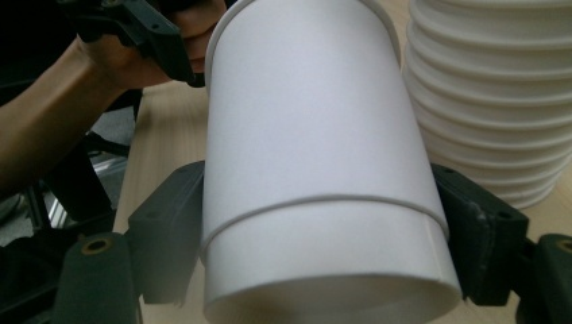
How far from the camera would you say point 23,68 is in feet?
1.132

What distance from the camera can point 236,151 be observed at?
6.2 centimetres

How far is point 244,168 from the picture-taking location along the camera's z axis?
0.058 m

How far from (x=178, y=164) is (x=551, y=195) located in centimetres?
24.0

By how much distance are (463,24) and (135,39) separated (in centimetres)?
13.5

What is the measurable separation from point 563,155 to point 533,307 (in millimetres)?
109

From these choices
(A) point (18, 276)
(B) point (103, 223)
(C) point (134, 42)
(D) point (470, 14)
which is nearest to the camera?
(D) point (470, 14)

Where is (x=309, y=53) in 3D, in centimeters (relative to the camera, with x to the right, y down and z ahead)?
(0.6, -2.6, 7.0)

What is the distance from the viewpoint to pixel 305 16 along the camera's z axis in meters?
0.077

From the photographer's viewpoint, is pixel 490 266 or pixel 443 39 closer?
pixel 490 266

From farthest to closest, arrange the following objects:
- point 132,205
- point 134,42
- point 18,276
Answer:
point 18,276 → point 132,205 → point 134,42

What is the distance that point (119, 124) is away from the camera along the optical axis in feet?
5.205

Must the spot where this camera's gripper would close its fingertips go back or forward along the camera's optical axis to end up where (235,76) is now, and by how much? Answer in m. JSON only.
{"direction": "back", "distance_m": 0.037}

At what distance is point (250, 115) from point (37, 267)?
304 mm

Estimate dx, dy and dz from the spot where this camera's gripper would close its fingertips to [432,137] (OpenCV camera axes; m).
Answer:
(0.066, -0.021, 0.035)

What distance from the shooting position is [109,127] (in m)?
1.586

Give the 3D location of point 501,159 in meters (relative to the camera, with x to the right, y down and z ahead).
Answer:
(0.100, -0.001, 0.134)

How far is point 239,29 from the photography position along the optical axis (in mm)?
85

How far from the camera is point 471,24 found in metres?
0.106

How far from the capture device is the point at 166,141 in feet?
0.835

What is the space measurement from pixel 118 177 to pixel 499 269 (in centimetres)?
119.5

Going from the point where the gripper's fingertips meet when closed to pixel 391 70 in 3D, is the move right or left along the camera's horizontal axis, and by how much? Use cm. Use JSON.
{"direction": "right", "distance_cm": 2.0}

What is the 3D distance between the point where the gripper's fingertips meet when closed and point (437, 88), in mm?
74

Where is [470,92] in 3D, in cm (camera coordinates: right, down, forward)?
(7.6, -2.9, 12.0)

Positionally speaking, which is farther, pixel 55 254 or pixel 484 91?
pixel 55 254

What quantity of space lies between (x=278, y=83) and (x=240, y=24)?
0.103 ft
